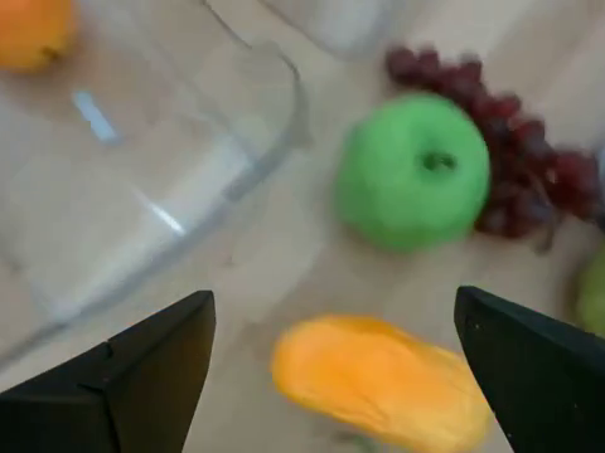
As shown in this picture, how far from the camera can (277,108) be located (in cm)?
26.6

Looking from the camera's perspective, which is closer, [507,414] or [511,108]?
[507,414]

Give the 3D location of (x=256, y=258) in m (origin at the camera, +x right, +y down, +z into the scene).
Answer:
(-0.029, 0.020, 0.256)

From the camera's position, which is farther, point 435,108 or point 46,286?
point 46,286

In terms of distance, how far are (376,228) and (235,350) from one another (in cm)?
11.5

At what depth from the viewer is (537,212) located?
0.226 m

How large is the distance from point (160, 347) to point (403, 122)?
0.543 feet

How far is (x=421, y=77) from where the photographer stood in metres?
0.251

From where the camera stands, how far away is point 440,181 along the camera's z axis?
19.4cm

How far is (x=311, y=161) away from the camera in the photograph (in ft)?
0.884

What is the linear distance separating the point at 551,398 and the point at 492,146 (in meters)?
0.195

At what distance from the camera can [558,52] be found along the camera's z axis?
11.66 inches

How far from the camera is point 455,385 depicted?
20.4 centimetres

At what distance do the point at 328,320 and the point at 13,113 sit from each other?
0.747 ft

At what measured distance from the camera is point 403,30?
288 millimetres

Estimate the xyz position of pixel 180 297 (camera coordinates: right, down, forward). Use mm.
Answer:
(-74, 43, 247)

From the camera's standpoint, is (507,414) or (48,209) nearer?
(507,414)

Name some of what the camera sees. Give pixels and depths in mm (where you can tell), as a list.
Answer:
- green apple (412,175): 196 mm
- yellow-orange mango (380,376): 204 mm
- clear container (204,164)
